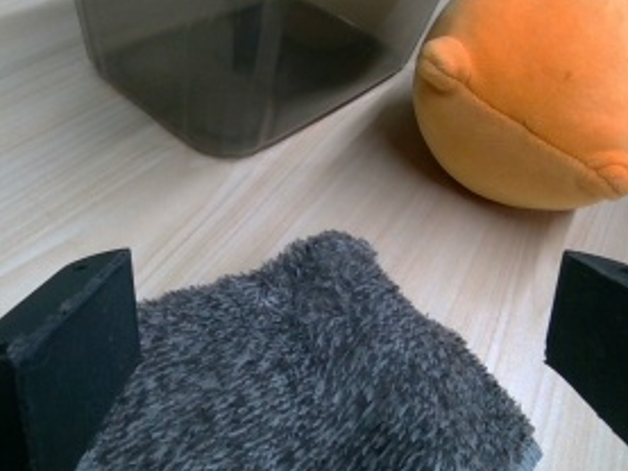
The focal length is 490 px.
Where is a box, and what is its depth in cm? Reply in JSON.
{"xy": [257, 46], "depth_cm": 19.8}
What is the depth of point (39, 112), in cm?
25.5
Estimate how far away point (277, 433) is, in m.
0.14
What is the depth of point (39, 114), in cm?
25.4
